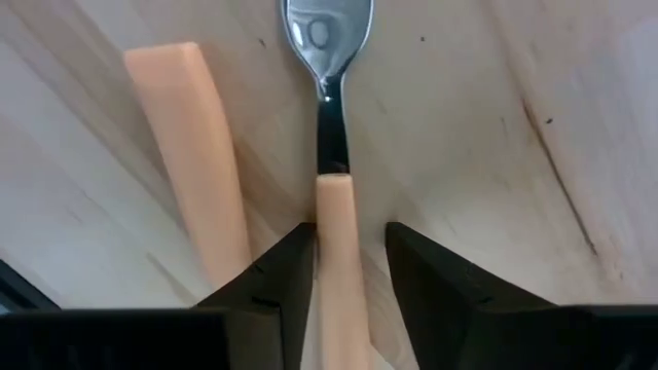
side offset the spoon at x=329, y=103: Left by 1.0 centimetres.
